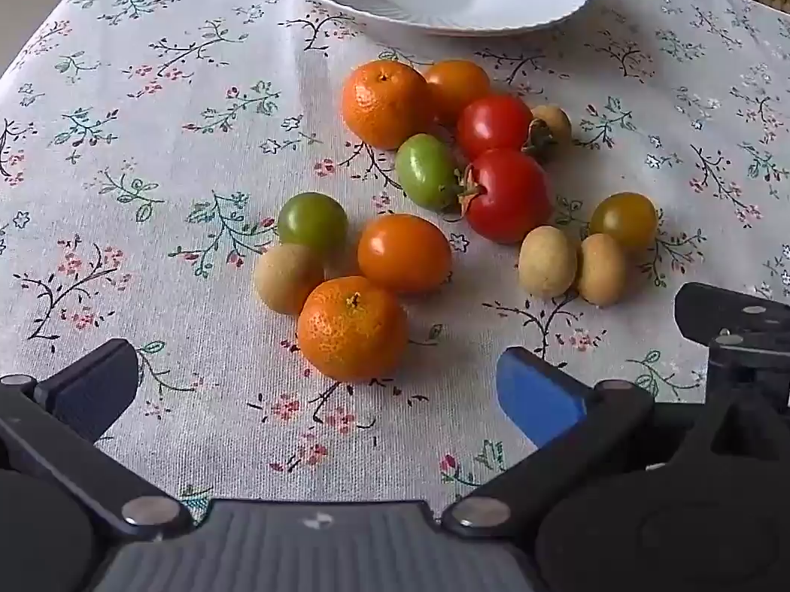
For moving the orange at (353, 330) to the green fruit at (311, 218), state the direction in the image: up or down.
Up
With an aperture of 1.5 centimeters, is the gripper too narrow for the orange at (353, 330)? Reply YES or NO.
YES
